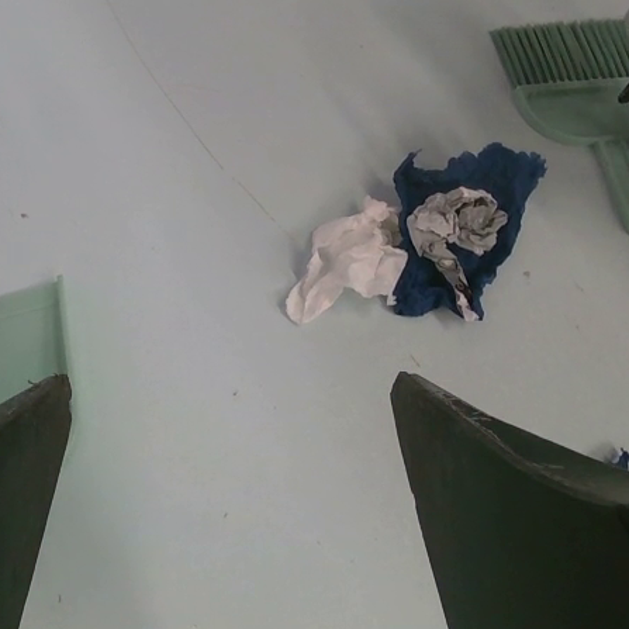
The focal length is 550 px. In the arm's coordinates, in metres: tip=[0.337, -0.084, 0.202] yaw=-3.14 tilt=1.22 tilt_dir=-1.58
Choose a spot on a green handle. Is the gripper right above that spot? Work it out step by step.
Green handle: pixel (618, 161)
Going straight down, the gripper lands at: (228, 450)
Offset right in the image ~ 0.288 m
Offset up in the image ~ 0.208 m
Image right, in the arm's axes = (cos(yaw), sin(yaw)) = (cos(-3.14), sin(-3.14)) = (-1.000, -0.002)
Image up, in the arm's axes = (-sin(yaw), cos(yaw)) = (0.002, -1.000)
Move = offset right * image right + offset up * image up = 0.288 * (-1.000, -0.002) + 0.208 * (0.002, -1.000) = (-0.288, -0.209) m
Target = tip + move = (0.337, -0.084) + (-0.288, -0.209) = (0.049, -0.293) m
Length of the move = sqrt((-0.288)**2 + (-0.209)**2) = 0.356 m
Lined up (within 0.02 m)? 0.356 >= 0.02, so no
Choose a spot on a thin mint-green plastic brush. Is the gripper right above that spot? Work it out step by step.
Thin mint-green plastic brush: pixel (567, 71)
Going straight down, the gripper lands at: (228, 450)
Offset right in the image ~ 0.267 m
Offset up in the image ~ 0.291 m
Image right, in the arm's axes = (cos(yaw), sin(yaw)) = (cos(-3.14), sin(-3.14)) = (-1.000, -0.002)
Image up, in the arm's axes = (-sin(yaw), cos(yaw)) = (0.002, -1.000)
Move = offset right * image right + offset up * image up = 0.267 * (-1.000, -0.002) + 0.291 * (0.002, -1.000) = (-0.266, -0.292) m
Target = tip + move = (0.337, -0.084) + (-0.266, -0.292) = (0.071, -0.376) m
Length of the move = sqrt((-0.266)**2 + (-0.292)**2) = 0.395 m
Lined up (within 0.02 m)? 0.395 >= 0.02, so no
